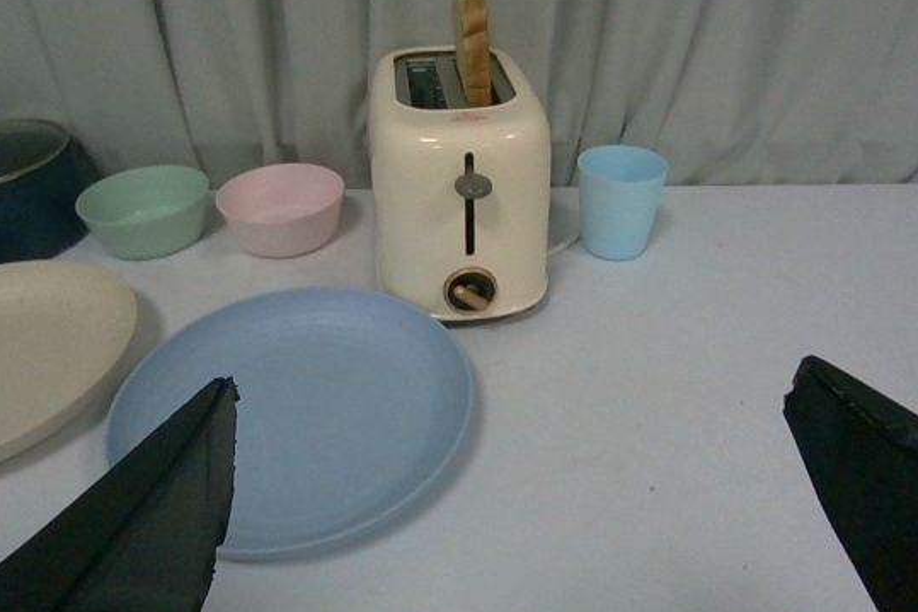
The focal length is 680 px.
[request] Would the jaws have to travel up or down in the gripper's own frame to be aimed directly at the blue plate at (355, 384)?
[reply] Down
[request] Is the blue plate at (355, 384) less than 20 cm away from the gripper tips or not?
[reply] No
